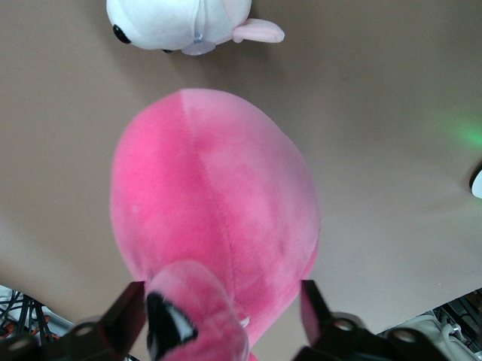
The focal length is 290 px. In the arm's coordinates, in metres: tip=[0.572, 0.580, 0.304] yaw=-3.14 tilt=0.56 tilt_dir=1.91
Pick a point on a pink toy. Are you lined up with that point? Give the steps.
Pink toy: at (215, 210)
Spot straight below the gripper: (223, 287)
Offset right in the image ≈ 0.002 m
Offset up in the image ≈ 0.027 m
Image right, in the arm's axes = (cos(yaw), sin(yaw)) = (cos(-3.14), sin(-3.14)) = (-1.000, -0.002)
Image up, in the arm's axes = (-sin(yaw), cos(yaw)) = (0.002, -1.000)
Move = offset right × image right + offset up × image up = 0.002 × (-1.000, -0.002) + 0.027 × (0.002, -1.000) = (-0.002, -0.027) m
Target = tip + move = (0.572, 0.580) + (-0.002, -0.027) = (0.570, 0.553) m
Length of the move = √((-0.002)² + (-0.027)²) = 0.027 m
Lined up (within 0.02 m)? 0.027 ≥ 0.02, so no
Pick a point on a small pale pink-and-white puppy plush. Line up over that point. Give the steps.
Small pale pink-and-white puppy plush: at (191, 26)
Spot straight below the gripper: (223, 287)
Offset right in the image ≈ 0.005 m, ignoring height (the point only appears left of the landing spot because of the viewpoint)
Offset up in the image ≈ 0.111 m
Image right, in the arm's axes = (cos(yaw), sin(yaw)) = (cos(-3.14), sin(-3.14)) = (-1.000, -0.002)
Image up, in the arm's axes = (-sin(yaw), cos(yaw)) = (0.002, -1.000)
Move = offset right × image right + offset up × image up = 0.005 × (-1.000, -0.002) + 0.111 × (0.002, -1.000) = (-0.005, -0.111) m
Target = tip + move = (0.572, 0.580) + (-0.005, -0.111) = (0.567, 0.469) m
Length of the move = √((-0.005)² + (-0.111)²) = 0.111 m
Lined up before moving (within 0.02 m)? 0.111 ≥ 0.02, so no
